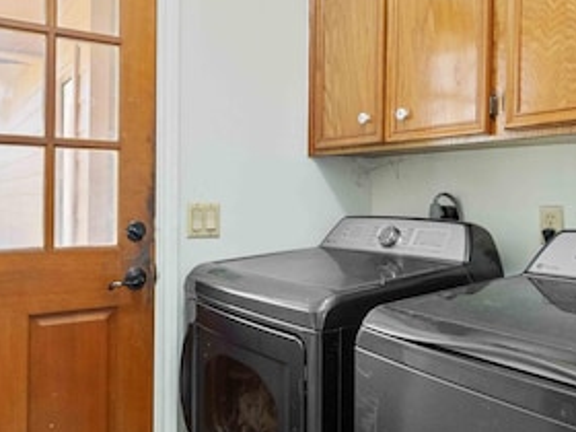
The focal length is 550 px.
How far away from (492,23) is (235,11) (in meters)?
0.88

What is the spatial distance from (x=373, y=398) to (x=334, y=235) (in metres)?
1.03

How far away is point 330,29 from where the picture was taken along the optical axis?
1.97 metres

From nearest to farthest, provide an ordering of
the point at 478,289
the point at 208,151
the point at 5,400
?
the point at 478,289 < the point at 5,400 < the point at 208,151

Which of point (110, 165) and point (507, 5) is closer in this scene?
point (507, 5)

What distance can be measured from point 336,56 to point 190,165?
2.11ft

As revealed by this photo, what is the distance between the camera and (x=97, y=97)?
1673 mm

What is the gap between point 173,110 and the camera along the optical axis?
1764mm

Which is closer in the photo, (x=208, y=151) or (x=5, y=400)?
(x=5, y=400)

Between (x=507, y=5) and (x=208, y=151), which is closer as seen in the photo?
(x=507, y=5)

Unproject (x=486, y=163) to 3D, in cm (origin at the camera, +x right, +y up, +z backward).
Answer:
(66, 18, -182)

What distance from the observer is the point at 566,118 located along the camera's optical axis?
125 centimetres

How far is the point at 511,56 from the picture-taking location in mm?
1350

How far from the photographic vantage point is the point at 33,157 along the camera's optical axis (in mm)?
1584

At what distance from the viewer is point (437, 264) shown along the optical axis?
1.58 meters

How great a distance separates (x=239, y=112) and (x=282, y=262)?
1.85 feet

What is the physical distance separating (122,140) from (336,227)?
83 centimetres

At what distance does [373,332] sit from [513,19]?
857mm

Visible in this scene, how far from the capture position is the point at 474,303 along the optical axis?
109 cm

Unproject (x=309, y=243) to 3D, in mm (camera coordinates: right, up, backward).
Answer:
(83, -103, -2078)

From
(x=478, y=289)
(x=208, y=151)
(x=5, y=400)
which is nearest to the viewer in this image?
(x=478, y=289)

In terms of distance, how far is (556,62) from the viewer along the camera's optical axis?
4.14 feet

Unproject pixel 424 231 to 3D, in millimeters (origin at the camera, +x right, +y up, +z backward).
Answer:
(432, -48, -1731)
